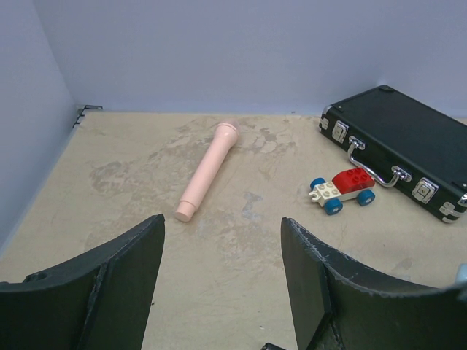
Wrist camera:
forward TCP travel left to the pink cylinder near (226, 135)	32.9 cm
